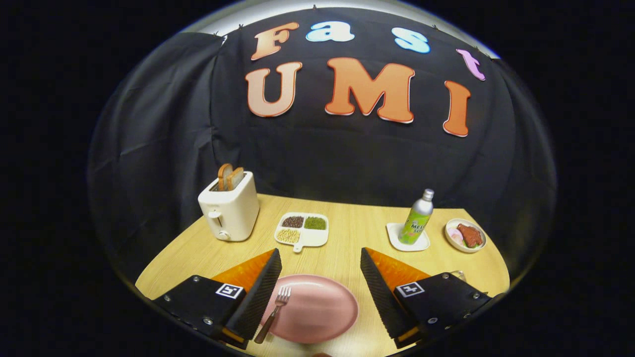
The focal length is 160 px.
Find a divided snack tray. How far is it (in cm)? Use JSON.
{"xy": [303, 237], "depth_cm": 44.2}
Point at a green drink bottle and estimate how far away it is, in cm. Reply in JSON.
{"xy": [419, 214], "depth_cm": 35.7}
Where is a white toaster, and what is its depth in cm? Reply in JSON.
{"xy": [230, 207], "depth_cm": 34.8}
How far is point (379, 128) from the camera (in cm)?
57.3
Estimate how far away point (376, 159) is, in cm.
63.8
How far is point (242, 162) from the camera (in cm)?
83.0
